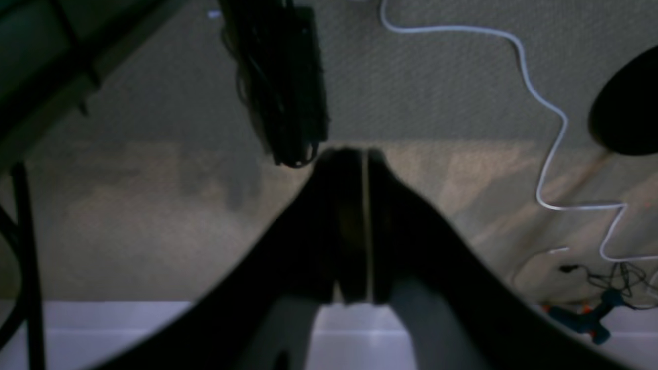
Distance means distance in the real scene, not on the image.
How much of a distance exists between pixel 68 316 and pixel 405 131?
3.907ft

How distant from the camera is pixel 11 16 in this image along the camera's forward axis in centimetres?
15.1

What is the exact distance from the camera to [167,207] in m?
0.87

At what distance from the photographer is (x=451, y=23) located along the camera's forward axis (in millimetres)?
543

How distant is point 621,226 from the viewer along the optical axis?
80.6 centimetres

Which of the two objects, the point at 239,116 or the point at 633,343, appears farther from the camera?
the point at 633,343

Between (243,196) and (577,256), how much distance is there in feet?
2.77

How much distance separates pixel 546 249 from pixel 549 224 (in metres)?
0.10

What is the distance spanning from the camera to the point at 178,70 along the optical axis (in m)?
0.65

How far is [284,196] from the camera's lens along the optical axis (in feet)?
2.71

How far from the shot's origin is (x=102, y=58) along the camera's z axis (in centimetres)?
18.3

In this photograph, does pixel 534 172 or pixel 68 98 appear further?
pixel 534 172

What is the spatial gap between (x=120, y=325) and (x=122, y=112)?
0.78 metres

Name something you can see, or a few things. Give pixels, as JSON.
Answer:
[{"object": "white cable", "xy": [551, 106]}]

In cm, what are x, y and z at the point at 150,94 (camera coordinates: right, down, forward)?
(-30.8, -15.6, 68.0)

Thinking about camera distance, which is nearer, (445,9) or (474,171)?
(445,9)

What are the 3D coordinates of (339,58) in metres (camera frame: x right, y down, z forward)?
(0.018, -0.199, 0.595)

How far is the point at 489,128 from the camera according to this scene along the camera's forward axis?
657mm
